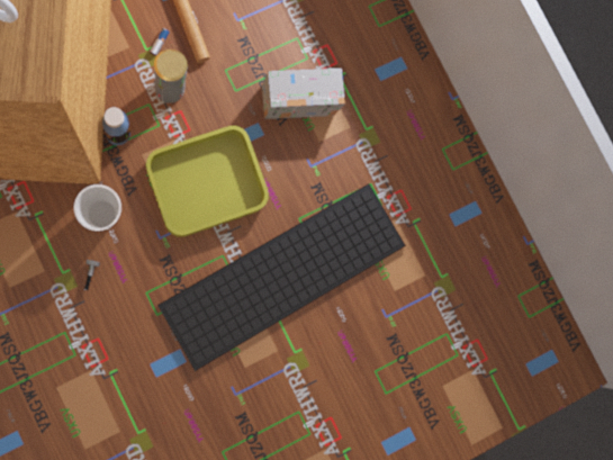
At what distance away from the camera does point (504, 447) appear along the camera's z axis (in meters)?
2.10

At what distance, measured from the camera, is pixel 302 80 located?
1.24 meters

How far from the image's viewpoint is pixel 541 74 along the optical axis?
1.13 metres

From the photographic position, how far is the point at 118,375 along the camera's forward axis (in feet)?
3.93

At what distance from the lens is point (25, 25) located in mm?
741

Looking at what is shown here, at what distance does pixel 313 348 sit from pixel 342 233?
208 millimetres

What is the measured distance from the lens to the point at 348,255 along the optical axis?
1.28 meters

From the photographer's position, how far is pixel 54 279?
1192mm

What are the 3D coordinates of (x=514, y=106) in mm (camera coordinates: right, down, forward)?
(341, -204, 1229)

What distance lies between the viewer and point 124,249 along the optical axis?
48.08 inches

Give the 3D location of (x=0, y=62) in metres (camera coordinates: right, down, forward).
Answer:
(-0.323, -0.177, 0.732)

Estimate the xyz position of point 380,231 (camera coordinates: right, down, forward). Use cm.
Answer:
(13.1, 0.2, 130.1)

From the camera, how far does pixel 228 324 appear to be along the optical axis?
1.23m
